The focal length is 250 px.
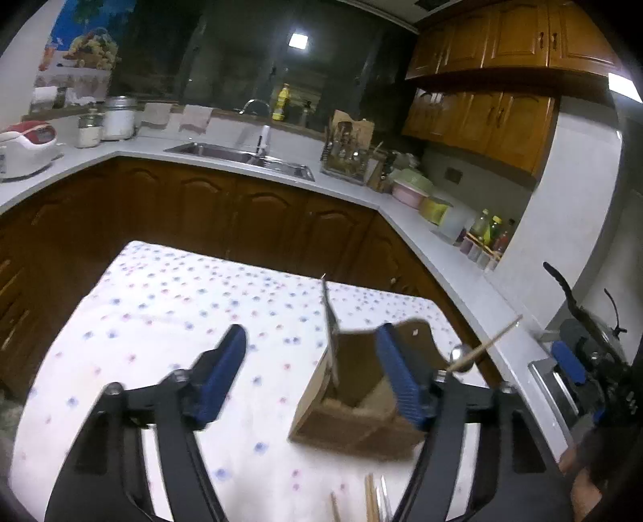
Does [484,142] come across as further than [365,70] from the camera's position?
No

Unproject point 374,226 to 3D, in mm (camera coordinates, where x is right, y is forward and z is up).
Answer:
(326, 1208, 190)

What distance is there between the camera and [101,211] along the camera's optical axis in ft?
2.97

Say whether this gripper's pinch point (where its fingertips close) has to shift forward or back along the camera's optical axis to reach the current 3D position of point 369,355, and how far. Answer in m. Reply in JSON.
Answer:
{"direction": "forward", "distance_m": 0.097}

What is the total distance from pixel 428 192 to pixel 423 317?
120.8 centimetres

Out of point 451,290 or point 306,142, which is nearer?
point 451,290

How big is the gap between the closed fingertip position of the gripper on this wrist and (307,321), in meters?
0.30

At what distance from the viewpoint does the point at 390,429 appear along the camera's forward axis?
190mm

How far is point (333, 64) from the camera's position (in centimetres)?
134.5

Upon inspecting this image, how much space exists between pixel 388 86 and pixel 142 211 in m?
1.85

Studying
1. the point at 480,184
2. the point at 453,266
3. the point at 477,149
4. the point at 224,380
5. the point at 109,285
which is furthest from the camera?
the point at 480,184

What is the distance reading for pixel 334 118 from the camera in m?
1.33

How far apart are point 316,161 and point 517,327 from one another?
145.8 cm

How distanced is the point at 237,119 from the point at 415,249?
1328 mm

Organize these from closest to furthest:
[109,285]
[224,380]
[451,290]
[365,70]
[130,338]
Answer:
[224,380]
[130,338]
[109,285]
[451,290]
[365,70]

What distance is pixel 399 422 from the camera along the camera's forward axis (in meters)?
0.18

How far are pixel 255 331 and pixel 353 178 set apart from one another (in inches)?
52.78

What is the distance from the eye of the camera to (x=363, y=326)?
0.46 metres

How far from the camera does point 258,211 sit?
3.813ft

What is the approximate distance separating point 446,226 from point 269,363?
102.1 cm

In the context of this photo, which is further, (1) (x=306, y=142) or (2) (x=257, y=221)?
(1) (x=306, y=142)

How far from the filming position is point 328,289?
0.53 meters

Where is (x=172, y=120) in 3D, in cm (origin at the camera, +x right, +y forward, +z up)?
(-92.4, 128.1, 96.8)

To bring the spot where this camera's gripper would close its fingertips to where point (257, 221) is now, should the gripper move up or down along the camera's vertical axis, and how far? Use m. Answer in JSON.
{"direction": "up", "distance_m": 0.246}

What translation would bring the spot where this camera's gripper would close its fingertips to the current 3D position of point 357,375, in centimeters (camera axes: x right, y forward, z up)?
(5.0, 10.9, -8.3)

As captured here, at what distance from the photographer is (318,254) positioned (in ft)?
4.33

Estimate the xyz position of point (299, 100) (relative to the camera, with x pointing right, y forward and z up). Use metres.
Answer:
(-0.066, 1.420, 1.105)
